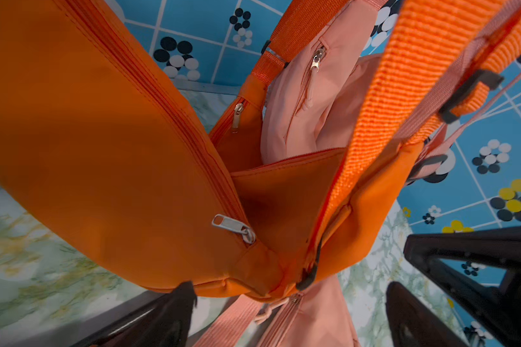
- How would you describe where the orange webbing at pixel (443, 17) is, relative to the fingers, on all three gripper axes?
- right 4.1 centimetres; up 9.6 centimetres; forward 0.5 centimetres
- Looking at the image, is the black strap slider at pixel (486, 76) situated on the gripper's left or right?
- right
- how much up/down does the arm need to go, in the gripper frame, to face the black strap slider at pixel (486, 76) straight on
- up 8.1 centimetres
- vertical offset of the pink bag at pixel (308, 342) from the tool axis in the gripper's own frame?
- down 22.9 centimetres
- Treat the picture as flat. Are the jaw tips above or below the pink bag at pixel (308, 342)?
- above
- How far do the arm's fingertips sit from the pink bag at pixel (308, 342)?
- 25.0 centimetres
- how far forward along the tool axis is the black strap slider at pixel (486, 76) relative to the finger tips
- 2.8 centimetres
